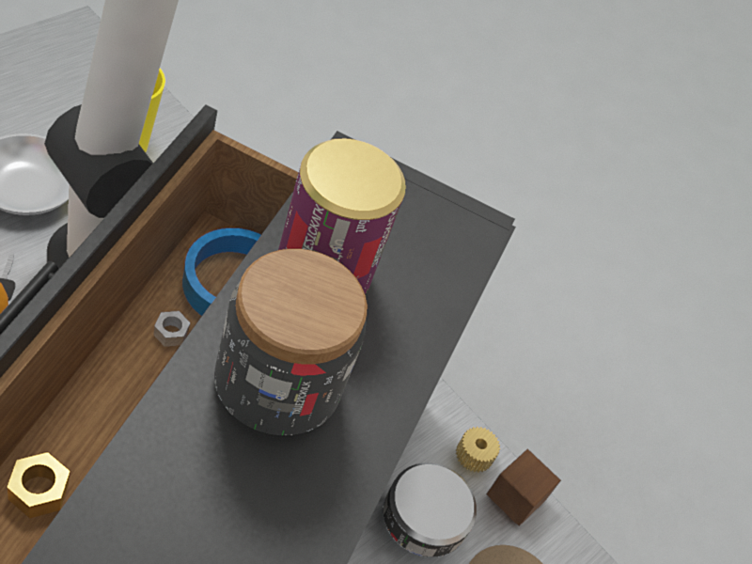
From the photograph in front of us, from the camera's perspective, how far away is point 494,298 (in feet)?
7.01

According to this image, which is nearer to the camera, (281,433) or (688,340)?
(281,433)

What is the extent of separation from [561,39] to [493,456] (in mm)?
1806

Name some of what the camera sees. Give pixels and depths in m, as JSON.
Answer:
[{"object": "gear", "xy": [477, 449], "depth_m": 1.097}]

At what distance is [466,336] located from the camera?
206.3cm

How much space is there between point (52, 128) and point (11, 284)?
0.19 m

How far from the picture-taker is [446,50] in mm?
2566

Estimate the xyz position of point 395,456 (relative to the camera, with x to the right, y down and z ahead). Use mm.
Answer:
(13, 119, 754)

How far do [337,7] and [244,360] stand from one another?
78.84 inches

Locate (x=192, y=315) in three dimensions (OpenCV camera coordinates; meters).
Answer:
(-0.158, 0.029, 0.951)

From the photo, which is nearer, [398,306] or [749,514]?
[398,306]

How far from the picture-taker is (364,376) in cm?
78.9

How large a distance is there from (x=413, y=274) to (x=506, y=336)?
1.25 m

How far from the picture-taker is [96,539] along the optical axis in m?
0.67

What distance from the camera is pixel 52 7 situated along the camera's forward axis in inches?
92.15

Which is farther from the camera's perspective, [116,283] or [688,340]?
[688,340]

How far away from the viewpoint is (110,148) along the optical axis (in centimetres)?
97.5

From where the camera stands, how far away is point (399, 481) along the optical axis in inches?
40.97
